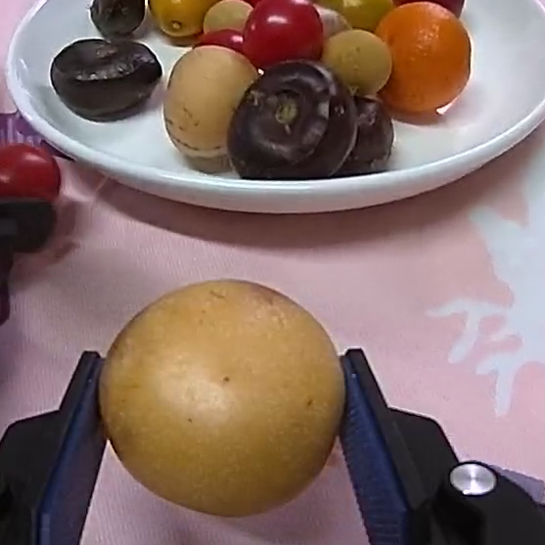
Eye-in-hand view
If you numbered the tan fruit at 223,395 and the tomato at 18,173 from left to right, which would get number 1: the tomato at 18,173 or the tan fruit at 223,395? the tomato
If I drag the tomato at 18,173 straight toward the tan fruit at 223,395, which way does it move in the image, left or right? right
